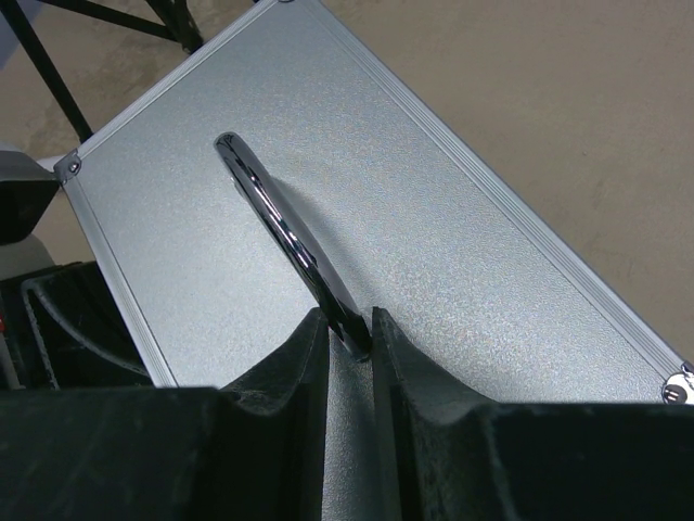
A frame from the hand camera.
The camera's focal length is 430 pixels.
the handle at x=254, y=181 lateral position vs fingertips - left by 2.8cm
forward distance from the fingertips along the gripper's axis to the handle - 1.7cm
